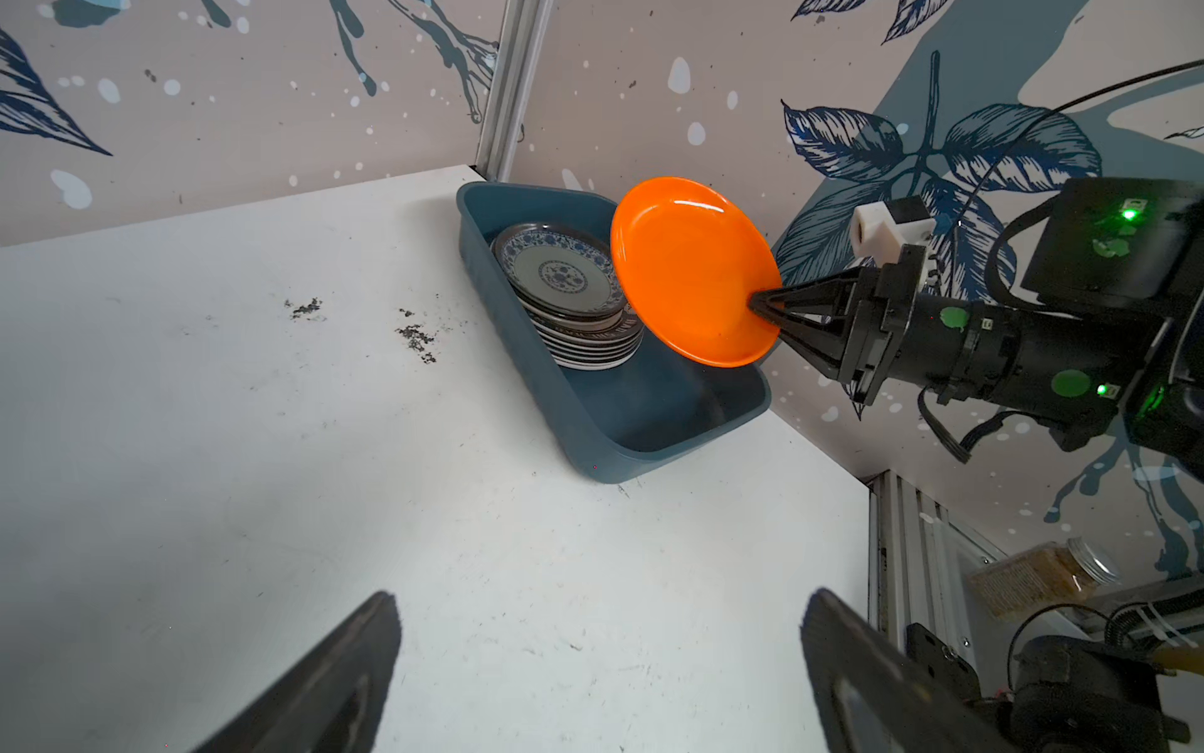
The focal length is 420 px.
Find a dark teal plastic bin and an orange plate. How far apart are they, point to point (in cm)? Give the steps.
Dark teal plastic bin: at (629, 416), depth ≈ 44.1 cm
Orange plate: at (691, 255), depth ≈ 34.5 cm
Offset across the image ≈ 14.1 cm
Depth offset = 44.1 - 34.5 = 9.6 cm
Total distance = sqrt(offset across the image^2 + depth offset^2) = sqrt(14.1^2 + 9.6^2) = 17.1 cm
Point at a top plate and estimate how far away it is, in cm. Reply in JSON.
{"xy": [558, 268], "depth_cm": 46.4}
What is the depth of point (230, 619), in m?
0.227
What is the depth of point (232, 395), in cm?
29.8
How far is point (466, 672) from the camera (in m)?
0.254
